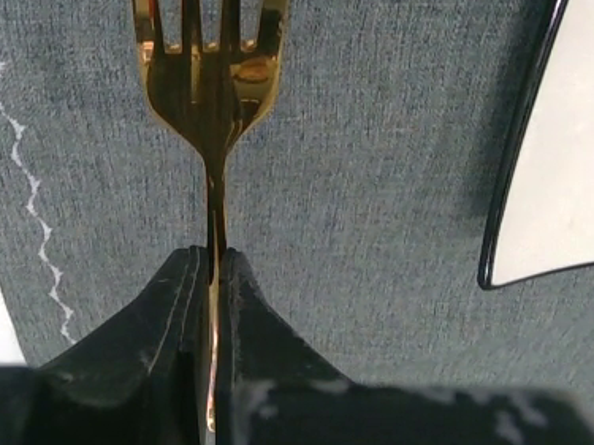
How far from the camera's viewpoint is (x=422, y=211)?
218 millimetres

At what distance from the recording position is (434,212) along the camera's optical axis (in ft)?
0.721

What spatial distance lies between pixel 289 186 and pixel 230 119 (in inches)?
3.51

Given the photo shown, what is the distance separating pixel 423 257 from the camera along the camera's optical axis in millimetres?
236

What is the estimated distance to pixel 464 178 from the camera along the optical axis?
0.686 feet

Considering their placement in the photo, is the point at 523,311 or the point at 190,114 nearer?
the point at 190,114

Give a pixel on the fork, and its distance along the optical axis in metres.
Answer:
(213, 97), 0.110 metres

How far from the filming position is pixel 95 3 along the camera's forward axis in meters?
0.147

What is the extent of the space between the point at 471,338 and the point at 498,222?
9.8cm

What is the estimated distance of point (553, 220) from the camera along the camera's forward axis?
20.7 cm

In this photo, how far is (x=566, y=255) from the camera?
0.216 metres

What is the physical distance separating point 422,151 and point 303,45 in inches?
2.21

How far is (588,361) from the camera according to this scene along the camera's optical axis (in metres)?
0.308

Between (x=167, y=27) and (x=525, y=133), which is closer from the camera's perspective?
(x=167, y=27)

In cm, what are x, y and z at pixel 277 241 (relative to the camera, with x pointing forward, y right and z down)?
(22.0, -0.7, 0.7)

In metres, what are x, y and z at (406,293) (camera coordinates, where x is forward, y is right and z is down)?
(0.252, 0.042, 0.028)

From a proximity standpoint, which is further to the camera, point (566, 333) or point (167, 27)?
point (566, 333)

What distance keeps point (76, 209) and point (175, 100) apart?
0.336 feet
